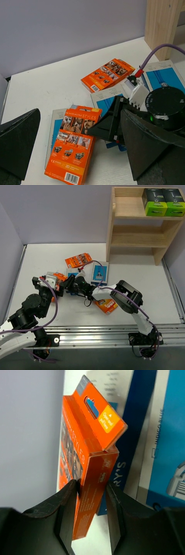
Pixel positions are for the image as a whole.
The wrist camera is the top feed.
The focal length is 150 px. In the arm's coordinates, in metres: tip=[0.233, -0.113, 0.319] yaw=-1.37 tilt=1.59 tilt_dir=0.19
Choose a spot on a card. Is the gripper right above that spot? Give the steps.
Card: pixel (54, 123)
Going straight down, the gripper lands at: (109, 179)
Gap right in the picture ≈ -0.158 m
Gap up in the picture ≈ 0.157 m
Picture right, in the arm's axes = (cos(yaw), sin(yaw)) = (cos(-1.37), sin(-1.37)) = (0.199, -0.980)
Picture up, in the arm's axes = (-sin(yaw), cos(yaw)) = (0.980, 0.199)
Move = gap right × picture right + gap up × picture up = -0.158 × (0.199, -0.980) + 0.157 × (0.980, 0.199) = (0.122, 0.186) m
Goal = tip + move = (0.233, -0.113) + (0.122, 0.186) = (0.355, 0.073) m
Length of the move = √(0.122² + 0.186²) = 0.222 m
Lined up (within 0.02 m)? 0.222 ≥ 0.02, so no
